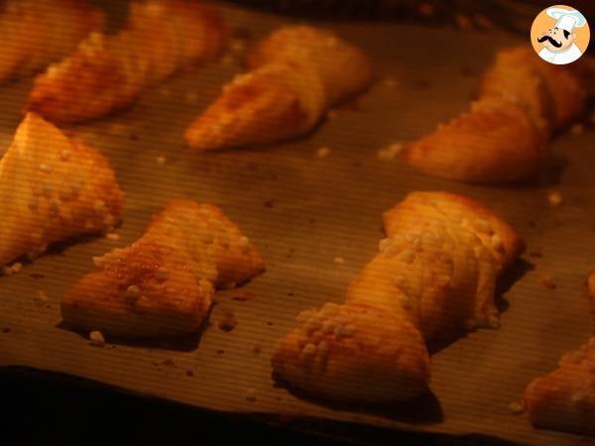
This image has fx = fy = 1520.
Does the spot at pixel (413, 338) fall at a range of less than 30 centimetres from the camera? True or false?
False
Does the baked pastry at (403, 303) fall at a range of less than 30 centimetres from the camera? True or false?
False
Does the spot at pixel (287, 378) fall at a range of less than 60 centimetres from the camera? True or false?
True
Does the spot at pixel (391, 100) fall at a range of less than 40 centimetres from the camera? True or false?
False
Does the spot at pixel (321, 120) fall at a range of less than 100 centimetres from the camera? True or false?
True
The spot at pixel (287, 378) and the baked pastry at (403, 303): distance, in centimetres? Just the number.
5.4
